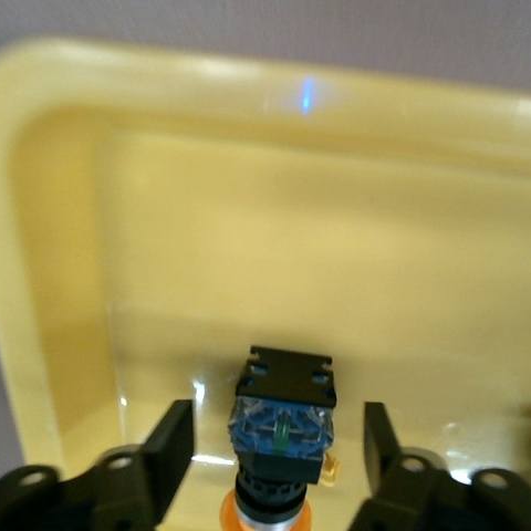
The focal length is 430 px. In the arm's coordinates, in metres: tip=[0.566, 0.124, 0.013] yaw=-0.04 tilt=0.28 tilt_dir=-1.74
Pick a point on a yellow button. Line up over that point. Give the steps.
Yellow button: at (281, 426)
Where the gripper would land: (282, 423)
Error right in the picture ≈ 0.002 m
Error up in the picture ≈ 0.011 m
Picture right, in the arm's axes = (cos(yaw), sin(yaw)) = (cos(-0.04), sin(-0.04)) = (0.999, -0.040)
Picture up, in the arm's axes = (-sin(yaw), cos(yaw)) = (0.040, 0.999)
Move = error right × picture right + error up × picture up = 0.002 × (0.999, -0.040) + 0.011 × (0.040, 0.999) = (0.002, 0.011) m
New position = tip + move = (0.566, 0.124) + (0.002, 0.011) = (0.568, 0.135) m
Length of the move = √(0.002² + 0.011²) = 0.011 m
Lined up before moving (within 0.02 m)? 0.011 < 0.02, so yes
